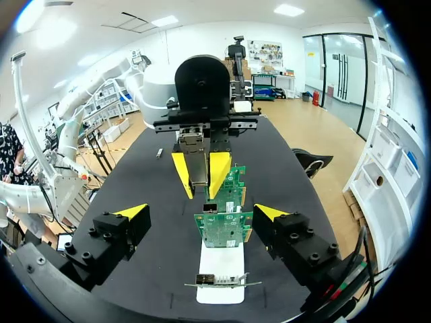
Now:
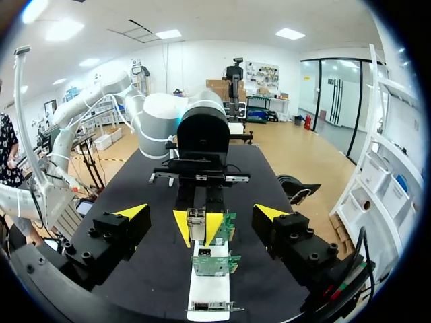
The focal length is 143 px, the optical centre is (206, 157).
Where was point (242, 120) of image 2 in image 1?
[249, 98]
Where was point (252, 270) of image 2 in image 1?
hidden
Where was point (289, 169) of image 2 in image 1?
[301, 144]
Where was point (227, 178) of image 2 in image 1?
[233, 124]
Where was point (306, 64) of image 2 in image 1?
[309, 40]
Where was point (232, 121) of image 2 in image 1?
[239, 99]
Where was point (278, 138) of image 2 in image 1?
[287, 114]
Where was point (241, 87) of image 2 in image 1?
[245, 66]
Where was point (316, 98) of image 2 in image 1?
[322, 74]
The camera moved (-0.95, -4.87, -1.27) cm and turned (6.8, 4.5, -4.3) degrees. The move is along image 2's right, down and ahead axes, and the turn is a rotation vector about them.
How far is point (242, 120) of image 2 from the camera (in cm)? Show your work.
Same point in image 1: (249, 98)
Lens distortion: too large to triangulate
Estimated depth ≈ 334.0 cm
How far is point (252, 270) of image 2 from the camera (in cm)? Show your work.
Same point in image 1: hidden, so can't triangulate
Estimated depth ≈ 22.5 cm
